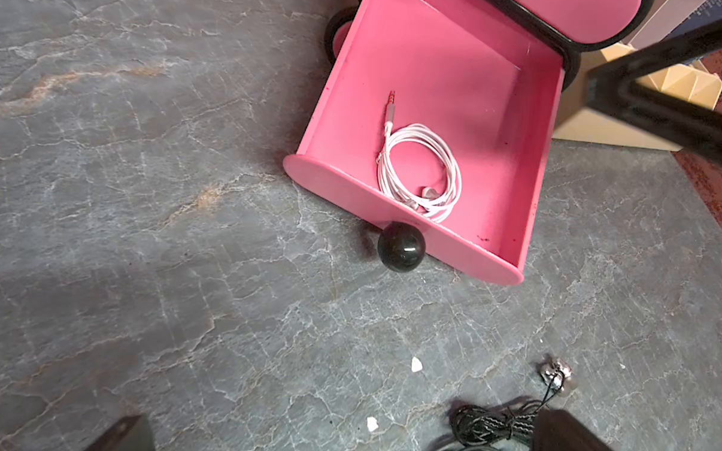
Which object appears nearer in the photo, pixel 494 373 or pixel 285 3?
pixel 494 373

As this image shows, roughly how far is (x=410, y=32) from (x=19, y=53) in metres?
0.26

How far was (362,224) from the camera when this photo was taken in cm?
30.1

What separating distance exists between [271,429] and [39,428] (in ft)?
0.34

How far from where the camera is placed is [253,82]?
310mm

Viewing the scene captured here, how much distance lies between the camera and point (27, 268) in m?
0.19

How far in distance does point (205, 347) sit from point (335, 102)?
16.5 cm

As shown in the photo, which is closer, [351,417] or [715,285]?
[351,417]

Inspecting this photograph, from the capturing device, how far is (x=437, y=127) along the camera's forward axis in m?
0.31

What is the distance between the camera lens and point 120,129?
0.797 ft

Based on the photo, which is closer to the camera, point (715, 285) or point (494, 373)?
point (494, 373)

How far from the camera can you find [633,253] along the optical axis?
0.47 m

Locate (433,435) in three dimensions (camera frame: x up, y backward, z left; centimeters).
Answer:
(-12.0, -25.8, -4.4)

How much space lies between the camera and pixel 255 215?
0.26 meters

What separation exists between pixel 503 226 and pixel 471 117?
0.09 meters

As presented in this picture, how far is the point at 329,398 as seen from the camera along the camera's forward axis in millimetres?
236

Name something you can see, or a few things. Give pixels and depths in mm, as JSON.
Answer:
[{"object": "pink drawer", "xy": [445, 53], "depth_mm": 324}]

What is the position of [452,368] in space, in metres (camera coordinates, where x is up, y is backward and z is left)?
(-0.091, -0.285, -0.062)
